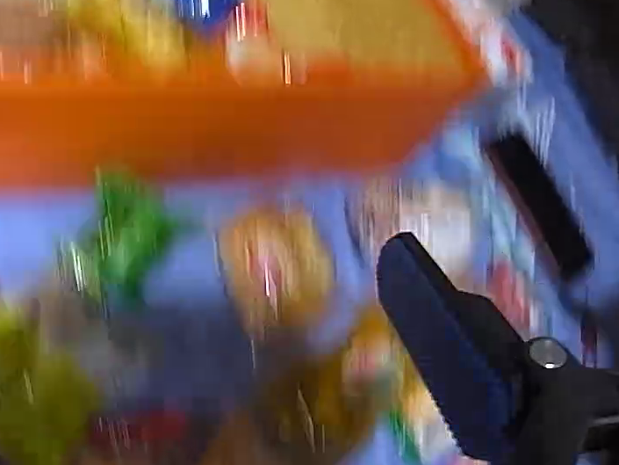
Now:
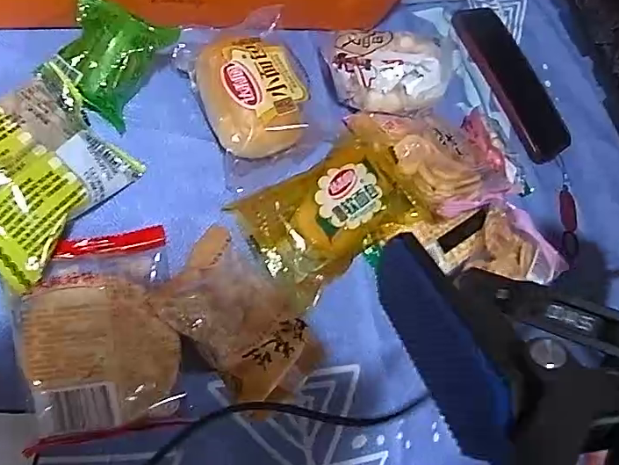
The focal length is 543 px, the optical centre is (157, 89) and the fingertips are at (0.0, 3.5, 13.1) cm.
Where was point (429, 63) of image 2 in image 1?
[458, 217]
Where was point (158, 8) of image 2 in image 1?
[177, 168]
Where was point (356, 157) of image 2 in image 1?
[380, 336]
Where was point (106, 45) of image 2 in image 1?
[125, 235]
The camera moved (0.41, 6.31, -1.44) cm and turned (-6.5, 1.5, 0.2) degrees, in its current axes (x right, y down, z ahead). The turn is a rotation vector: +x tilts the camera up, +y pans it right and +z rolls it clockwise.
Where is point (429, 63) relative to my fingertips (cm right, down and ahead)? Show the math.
Same point in image 1: (458, 217)
Lens distortion: too large to triangulate
Estimated depth ≈ 31.4 cm
Right of the camera ≈ 17.4 cm
Down from the camera ≈ -1.6 cm
From the fingertips = (right, down, depth) − fingertips = (17.4, -1.6, 31.4) − (0.0, 3.5, 13.1) = (17.4, -5.1, 18.3) cm
Between the fingers? no
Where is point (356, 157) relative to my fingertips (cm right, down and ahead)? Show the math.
Same point in image 1: (380, 336)
Lens distortion: too large to triangulate
Estimated depth ≈ 28.4 cm
Right of the camera ≈ 11.0 cm
Down from the camera ≈ 3.8 cm
From the fingertips = (right, down, depth) − fingertips = (11.0, 3.8, 28.4) − (0.0, 3.5, 13.1) = (11.0, 0.3, 15.3) cm
Between the fingers? no
